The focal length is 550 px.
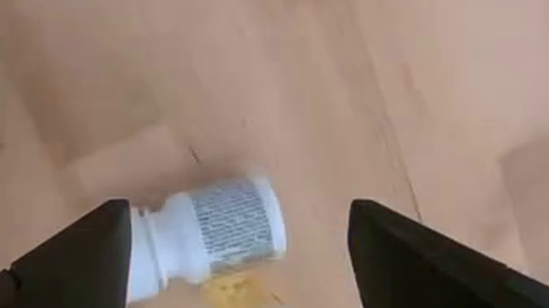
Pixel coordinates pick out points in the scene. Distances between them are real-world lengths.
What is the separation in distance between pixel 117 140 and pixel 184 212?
4.0 cm

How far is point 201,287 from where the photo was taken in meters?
0.233

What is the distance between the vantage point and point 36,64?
192 mm

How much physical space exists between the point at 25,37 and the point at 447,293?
170 millimetres

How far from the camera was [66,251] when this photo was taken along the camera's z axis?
7.7cm

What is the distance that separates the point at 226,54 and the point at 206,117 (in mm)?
26

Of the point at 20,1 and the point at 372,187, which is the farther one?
the point at 372,187

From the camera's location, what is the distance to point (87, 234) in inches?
3.33

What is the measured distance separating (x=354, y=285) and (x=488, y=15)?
5.32 inches

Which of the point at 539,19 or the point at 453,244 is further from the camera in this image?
the point at 539,19

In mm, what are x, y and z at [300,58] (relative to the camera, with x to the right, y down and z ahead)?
(10, -40, 229)

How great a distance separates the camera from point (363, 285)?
0.344ft

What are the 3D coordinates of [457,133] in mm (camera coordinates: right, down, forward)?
(82, -10, 264)

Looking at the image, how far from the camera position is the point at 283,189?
238 mm

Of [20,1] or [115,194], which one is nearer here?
[20,1]

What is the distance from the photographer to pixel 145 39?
0.671 feet

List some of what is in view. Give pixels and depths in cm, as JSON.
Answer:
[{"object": "white-capped bottle", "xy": [207, 229], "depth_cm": 19.8}]

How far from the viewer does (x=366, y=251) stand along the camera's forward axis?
10.2 centimetres
